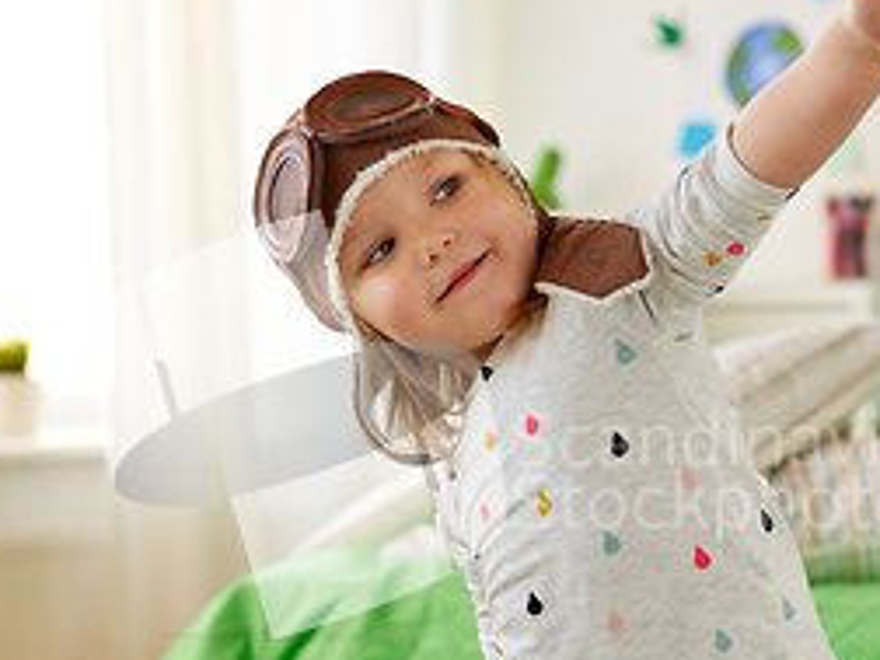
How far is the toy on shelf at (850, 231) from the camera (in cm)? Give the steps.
Edges: (850, 194), (850, 278)
Physical size ≈ 17.2 cm
Size in the image = 278 - 194 = 84 px
Focal length ≈ 1660 px
Distance = focal length * physical size / size in the image = 1660 * 17.2 / 84 = 339.9 cm
